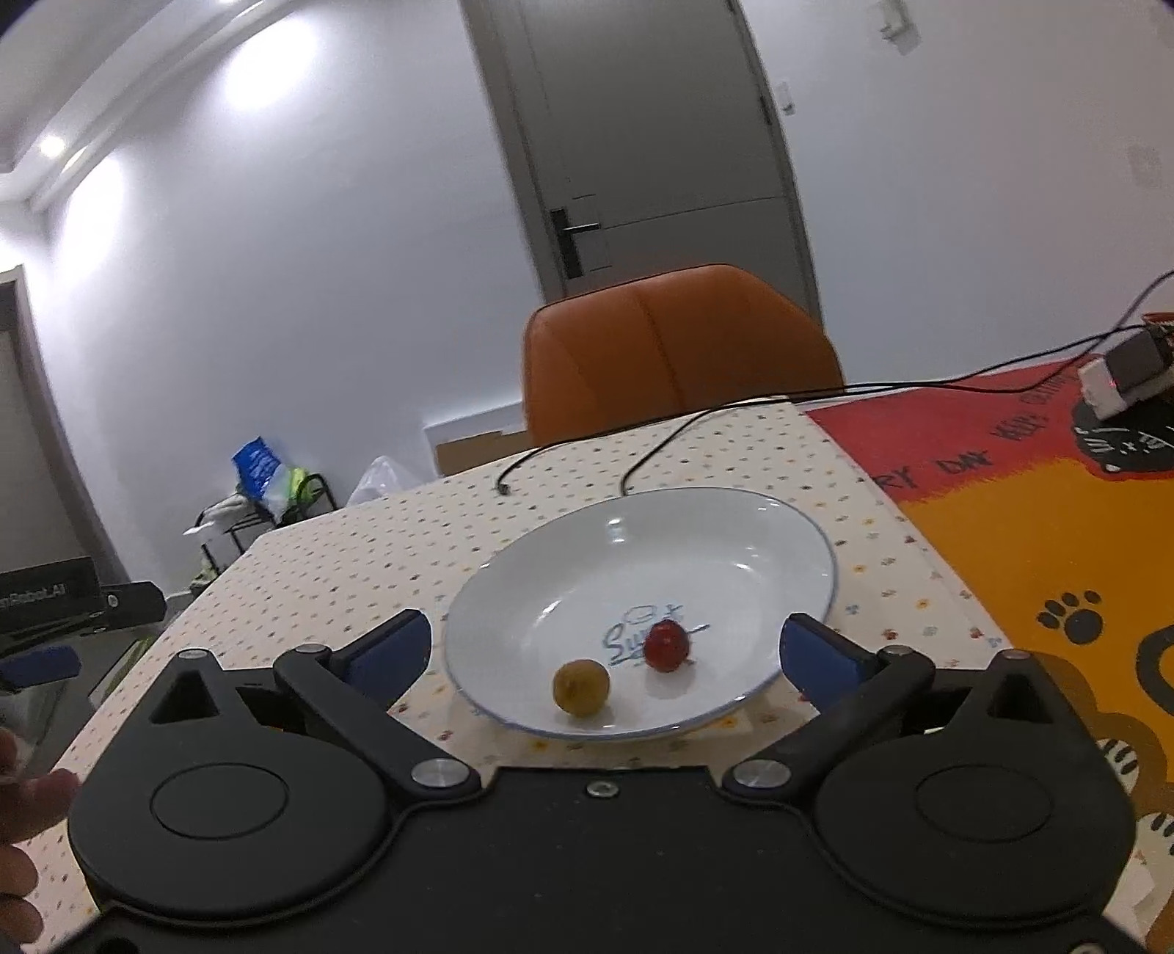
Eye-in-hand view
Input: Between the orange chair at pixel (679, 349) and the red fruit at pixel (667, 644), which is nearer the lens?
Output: the red fruit
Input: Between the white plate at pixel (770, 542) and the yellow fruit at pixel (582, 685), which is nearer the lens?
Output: the yellow fruit
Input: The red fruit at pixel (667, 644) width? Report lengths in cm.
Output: approx. 2.3 cm
